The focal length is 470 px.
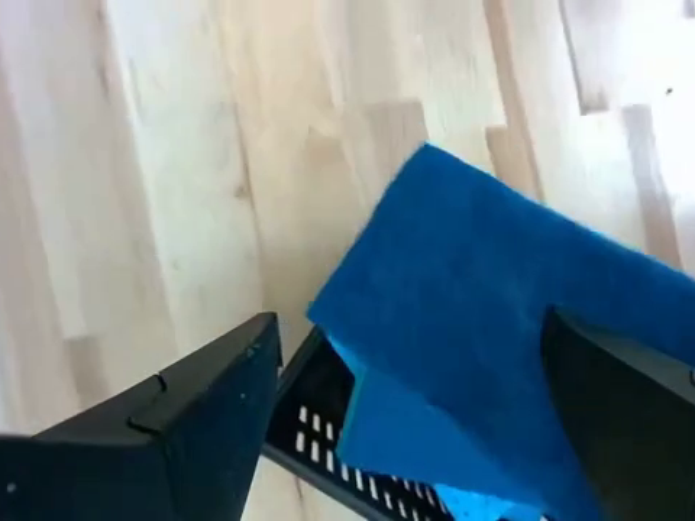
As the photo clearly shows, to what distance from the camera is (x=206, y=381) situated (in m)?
0.074

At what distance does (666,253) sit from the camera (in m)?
0.257

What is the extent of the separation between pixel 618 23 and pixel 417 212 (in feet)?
0.747

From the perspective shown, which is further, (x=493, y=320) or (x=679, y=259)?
(x=679, y=259)

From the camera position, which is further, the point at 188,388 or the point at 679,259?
the point at 679,259

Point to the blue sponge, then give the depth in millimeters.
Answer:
(532, 333), 99 millimeters

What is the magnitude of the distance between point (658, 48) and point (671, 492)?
27.7cm

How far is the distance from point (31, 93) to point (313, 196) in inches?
5.14

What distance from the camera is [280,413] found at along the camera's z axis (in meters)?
0.179

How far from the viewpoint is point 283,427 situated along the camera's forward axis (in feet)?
0.585

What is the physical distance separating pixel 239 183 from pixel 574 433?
181 mm

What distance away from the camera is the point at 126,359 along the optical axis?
0.222 meters

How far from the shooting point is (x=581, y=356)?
3.39 inches

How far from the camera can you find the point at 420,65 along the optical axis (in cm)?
23.7

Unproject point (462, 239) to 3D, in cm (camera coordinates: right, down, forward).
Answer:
(2.6, -0.5, 10.7)

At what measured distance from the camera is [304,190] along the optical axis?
23.1cm

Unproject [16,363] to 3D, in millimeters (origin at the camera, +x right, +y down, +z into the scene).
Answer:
(-146, 46, 216)

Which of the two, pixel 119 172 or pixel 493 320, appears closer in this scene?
pixel 493 320
